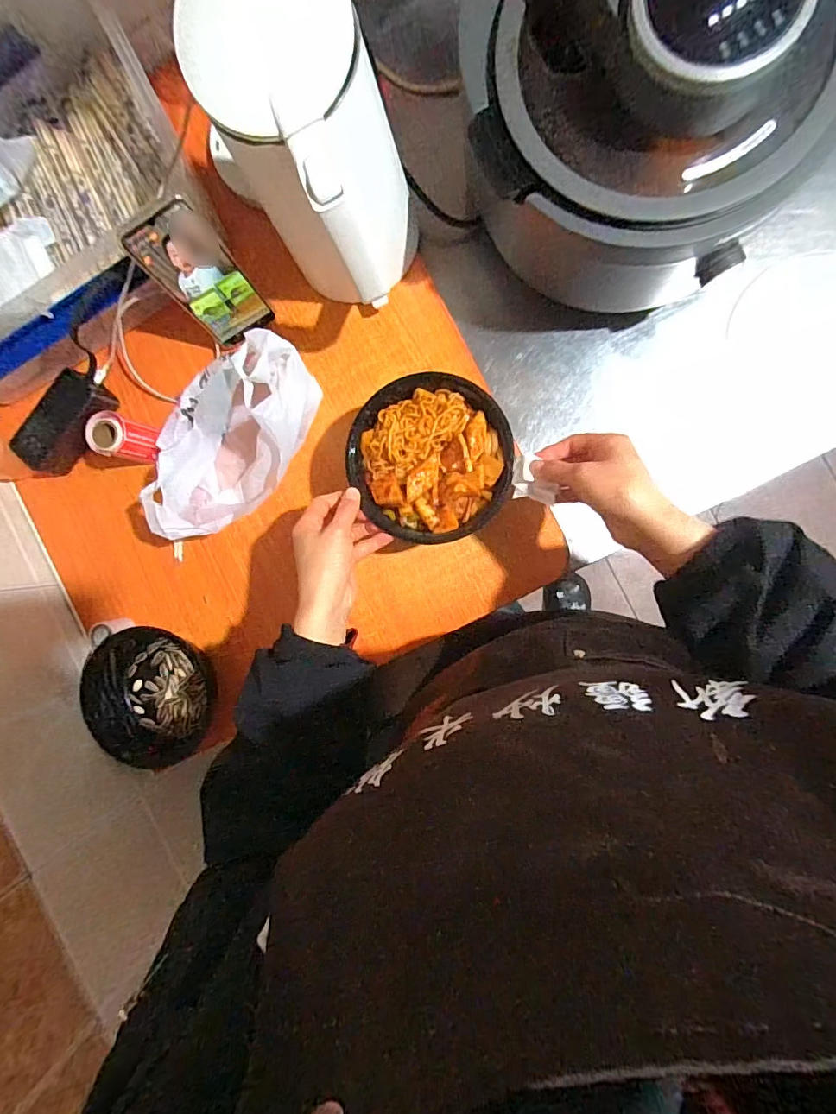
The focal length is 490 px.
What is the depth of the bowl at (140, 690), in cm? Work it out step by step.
Edge pixels: (148, 626), (148, 771)
Physical size across the view ~ 18.6 cm
Size in pixels = 771 - 626 = 145 px
Depth = focal length * physical size / size in pixels = 490 * 18.6 / 145 = 62.9 cm
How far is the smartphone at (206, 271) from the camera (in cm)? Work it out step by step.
Edge pixels: (149, 214), (250, 330)
Physical size across the view ~ 16.7 cm
Size in pixels = sqrt((250 - 149)**2 + (330 - 214)**2) = 154 px
Depth = focal length * physical size / size in pixels = 490 * 16.7 / 154 = 53.1 cm
